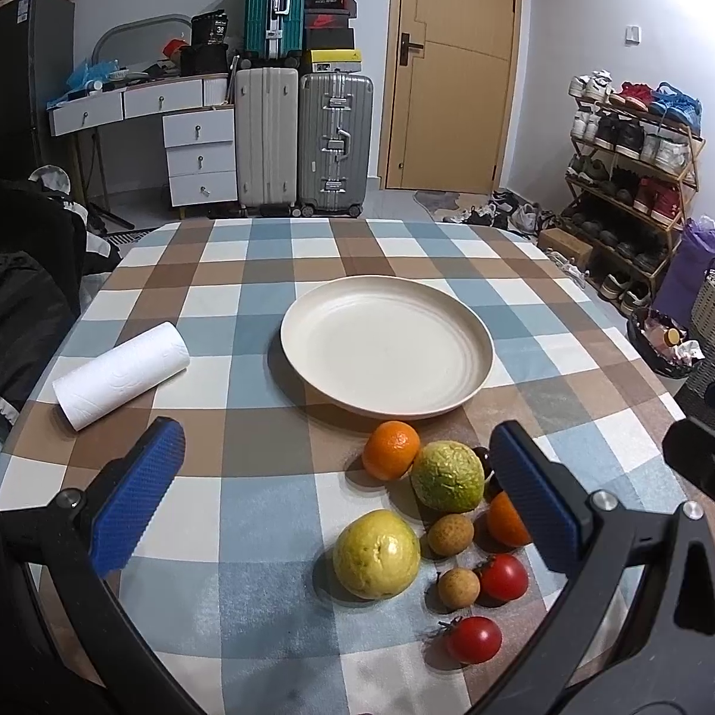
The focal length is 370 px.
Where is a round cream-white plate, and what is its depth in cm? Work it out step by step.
Location: (390, 347)
Endpoints: (282, 322), (490, 371)
Size in the image = sqrt((490 - 282)^2 + (371 - 322)^2) = 214 px
Actual size: about 19.6 cm
Depth = focal length * actual size / size in the image = 370 * 19.6 / 214 = 33.9 cm
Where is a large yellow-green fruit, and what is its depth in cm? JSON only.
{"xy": [377, 555], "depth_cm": 15.3}
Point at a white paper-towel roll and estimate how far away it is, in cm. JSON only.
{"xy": [139, 364], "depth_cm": 26.7}
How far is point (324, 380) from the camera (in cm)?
30.7
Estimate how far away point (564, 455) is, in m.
0.247
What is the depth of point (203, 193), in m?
1.671
